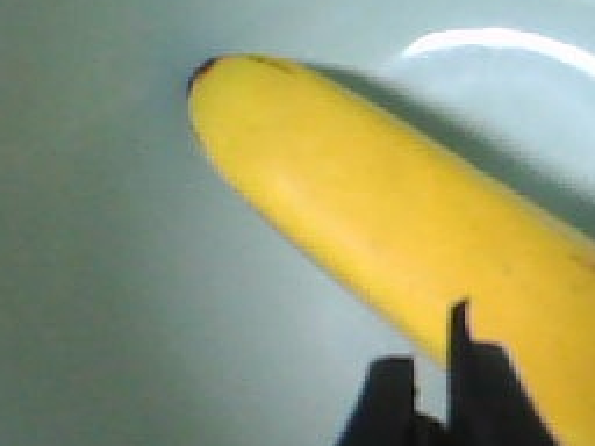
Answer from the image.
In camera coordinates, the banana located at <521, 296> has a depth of 21.9 centimeters.
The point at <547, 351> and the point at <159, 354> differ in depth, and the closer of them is the point at <547, 351>.
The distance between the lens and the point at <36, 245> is 25.4 centimeters.
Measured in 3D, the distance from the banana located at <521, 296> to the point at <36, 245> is 10.5 centimeters.
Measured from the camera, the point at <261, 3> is 28.9 centimeters away.
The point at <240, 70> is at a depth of 27.9 centimeters.
